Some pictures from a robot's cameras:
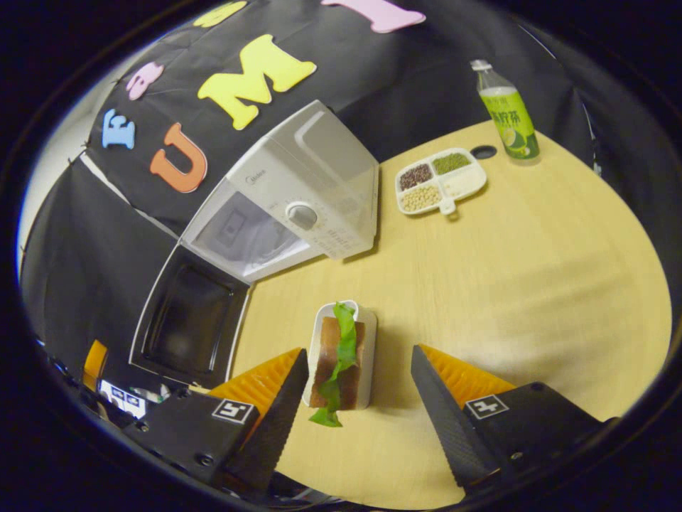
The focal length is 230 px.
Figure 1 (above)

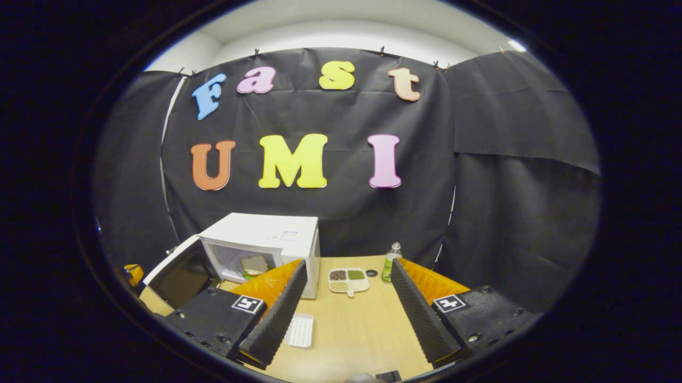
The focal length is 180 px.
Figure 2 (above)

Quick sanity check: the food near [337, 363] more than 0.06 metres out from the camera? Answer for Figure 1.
yes
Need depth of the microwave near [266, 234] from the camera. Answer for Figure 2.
I'd say 0.535 metres.
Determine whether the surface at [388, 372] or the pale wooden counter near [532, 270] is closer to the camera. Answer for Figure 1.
The closer one is the pale wooden counter near [532, 270].
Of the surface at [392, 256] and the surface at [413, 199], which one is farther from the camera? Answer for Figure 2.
I think the surface at [413, 199].
